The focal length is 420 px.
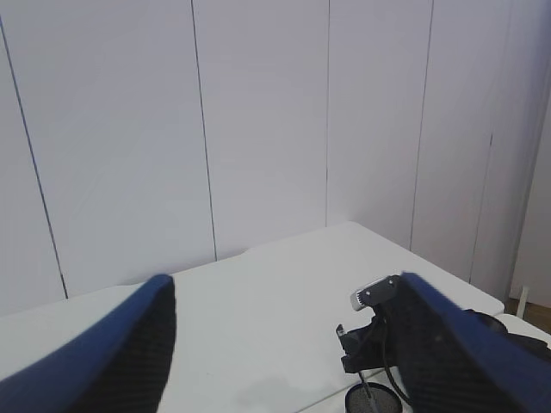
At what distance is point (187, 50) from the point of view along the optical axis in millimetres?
1027

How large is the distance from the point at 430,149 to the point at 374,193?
27.4 cm

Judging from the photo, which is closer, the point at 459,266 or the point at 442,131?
the point at 442,131

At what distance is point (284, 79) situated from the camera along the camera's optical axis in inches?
46.33

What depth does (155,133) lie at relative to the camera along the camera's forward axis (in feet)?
3.468

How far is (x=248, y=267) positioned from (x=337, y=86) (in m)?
0.595

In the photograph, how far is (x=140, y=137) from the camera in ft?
3.423

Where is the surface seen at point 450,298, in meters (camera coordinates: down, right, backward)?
(0.258, 0.426, -1.045)

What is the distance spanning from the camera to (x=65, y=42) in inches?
35.57

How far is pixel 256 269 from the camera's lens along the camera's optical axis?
1.187 meters

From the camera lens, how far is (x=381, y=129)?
140.5 centimetres

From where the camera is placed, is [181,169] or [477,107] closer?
[181,169]

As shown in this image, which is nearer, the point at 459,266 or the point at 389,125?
the point at 389,125

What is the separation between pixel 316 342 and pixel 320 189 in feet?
1.890

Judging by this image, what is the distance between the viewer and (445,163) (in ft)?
5.294

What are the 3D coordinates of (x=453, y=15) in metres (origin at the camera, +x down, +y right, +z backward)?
(-0.572, 0.571, -1.382)

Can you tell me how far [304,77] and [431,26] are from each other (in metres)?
0.485
